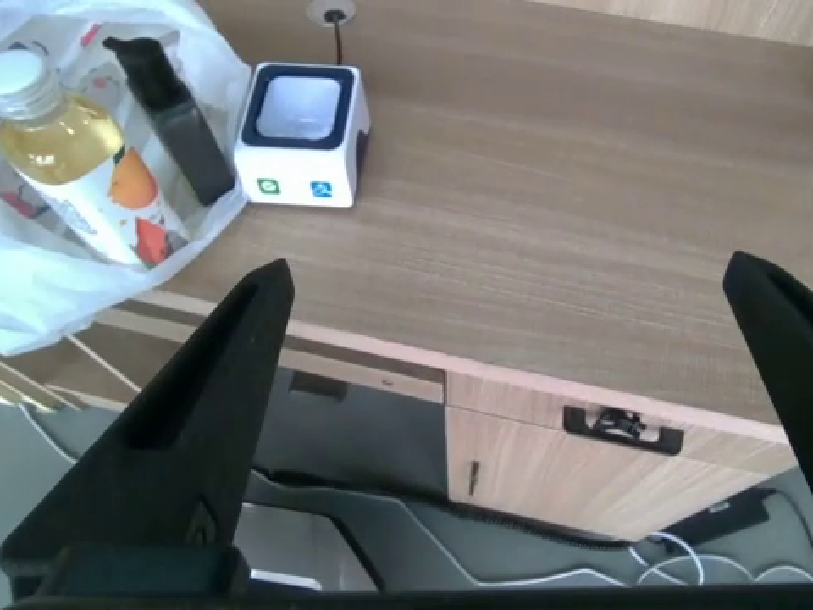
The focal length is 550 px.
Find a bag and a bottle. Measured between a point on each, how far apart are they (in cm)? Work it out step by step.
Bag: pixel (17, 280), depth ≈ 38.0 cm
Bottle: pixel (60, 136), depth ≈ 33.0 cm
Difference in the image plane ≈ 10.8 cm
Depth difference = 38.0 − 33.0 = 5.0 cm
Distance = √(difference in the image plane² + depth difference²) = √(10.8² + 5.0²) = 11.9 cm
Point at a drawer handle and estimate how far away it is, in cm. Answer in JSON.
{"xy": [617, 429], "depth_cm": 49.7}
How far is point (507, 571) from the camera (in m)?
1.010
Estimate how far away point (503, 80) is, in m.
0.585
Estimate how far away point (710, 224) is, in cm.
51.4
